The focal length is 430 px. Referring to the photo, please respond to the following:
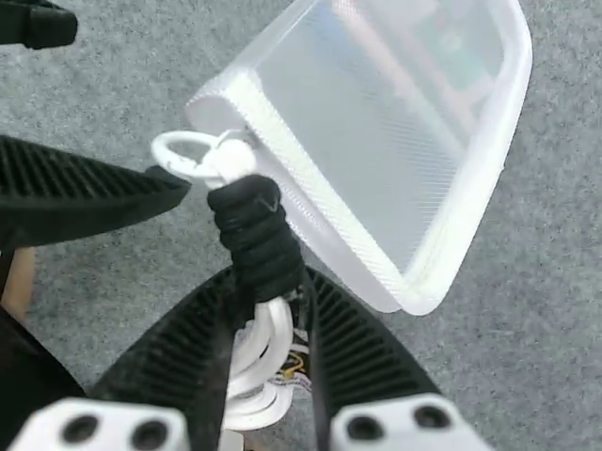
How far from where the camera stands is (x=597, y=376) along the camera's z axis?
0.301 m

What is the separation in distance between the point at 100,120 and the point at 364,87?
15.8 cm

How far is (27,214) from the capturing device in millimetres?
101

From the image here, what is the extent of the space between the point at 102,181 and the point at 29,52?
189mm

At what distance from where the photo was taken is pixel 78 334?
0.269 metres

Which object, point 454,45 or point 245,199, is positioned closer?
point 245,199

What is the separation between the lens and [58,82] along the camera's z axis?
25.5cm

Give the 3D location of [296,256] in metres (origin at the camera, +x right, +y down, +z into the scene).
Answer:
(0.000, 0.010, 0.119)

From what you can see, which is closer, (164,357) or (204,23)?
(164,357)

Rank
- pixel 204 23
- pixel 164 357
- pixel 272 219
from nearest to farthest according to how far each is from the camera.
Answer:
pixel 164 357, pixel 272 219, pixel 204 23

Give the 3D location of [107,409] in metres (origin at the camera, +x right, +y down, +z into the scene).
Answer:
(-0.032, 0.032, 0.074)

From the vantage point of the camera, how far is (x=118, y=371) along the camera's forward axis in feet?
0.281

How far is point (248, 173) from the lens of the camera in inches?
4.60

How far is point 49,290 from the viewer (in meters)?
0.266

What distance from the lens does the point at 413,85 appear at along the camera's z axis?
0.854ft

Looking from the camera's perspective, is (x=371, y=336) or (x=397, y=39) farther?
(x=397, y=39)

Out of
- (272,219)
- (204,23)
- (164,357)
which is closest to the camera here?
(164,357)

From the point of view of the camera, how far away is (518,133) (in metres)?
0.278

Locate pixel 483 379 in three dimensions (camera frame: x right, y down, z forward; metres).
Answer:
(0.130, 0.110, 0.296)

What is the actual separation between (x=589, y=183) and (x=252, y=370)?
27.3 cm

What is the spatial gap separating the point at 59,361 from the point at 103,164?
202 mm

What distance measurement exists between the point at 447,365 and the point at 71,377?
0.807 feet

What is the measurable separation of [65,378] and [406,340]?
0.222m
